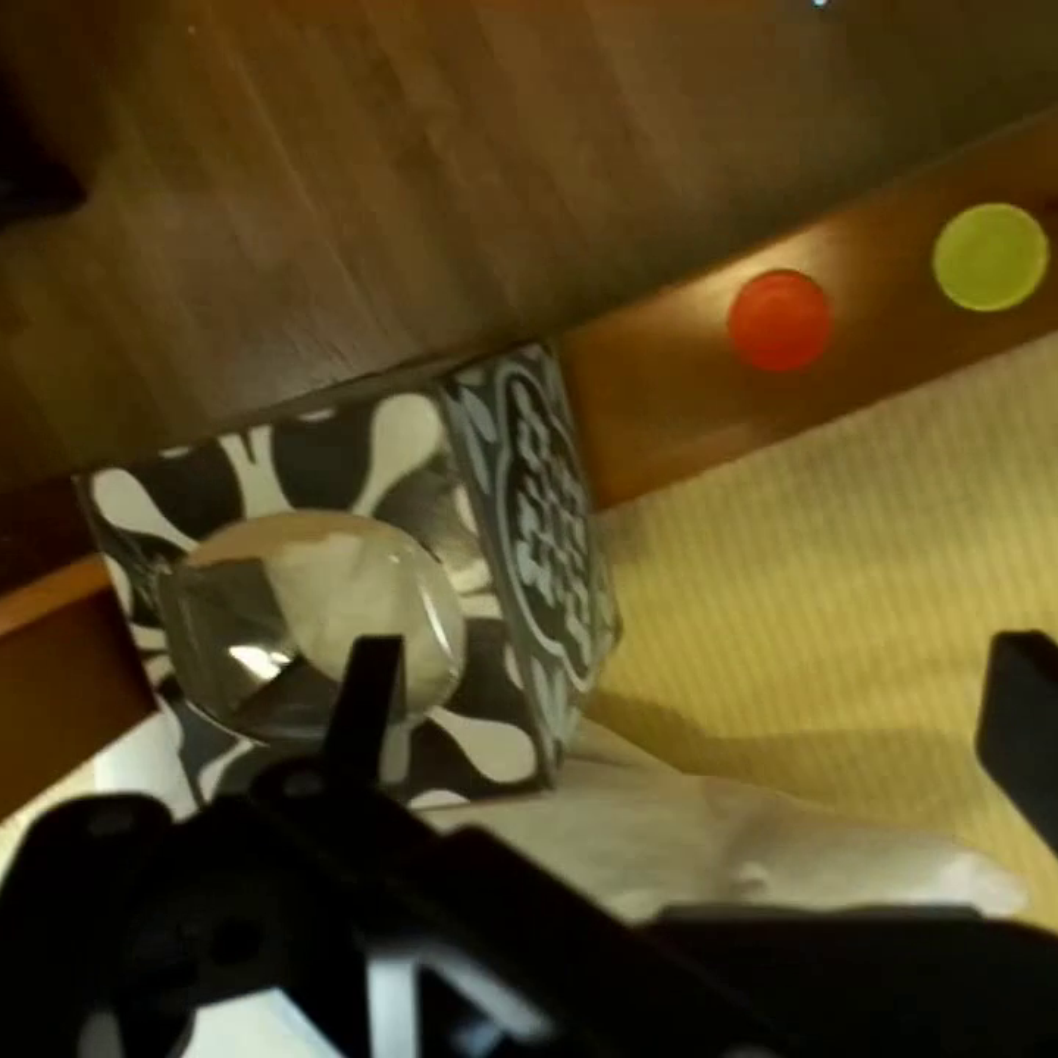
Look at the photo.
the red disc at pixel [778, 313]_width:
0.033m
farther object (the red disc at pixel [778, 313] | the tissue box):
the red disc
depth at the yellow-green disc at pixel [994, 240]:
0.330m
